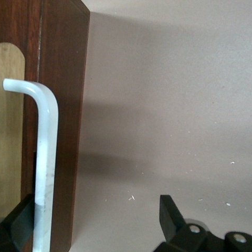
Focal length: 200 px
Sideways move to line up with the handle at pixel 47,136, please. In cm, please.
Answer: Close to 2.8 centimetres left.
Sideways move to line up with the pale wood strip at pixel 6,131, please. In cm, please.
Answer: Close to 6.0 centimetres left.
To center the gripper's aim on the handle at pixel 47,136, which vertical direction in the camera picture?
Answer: Up, as the camera sees it.
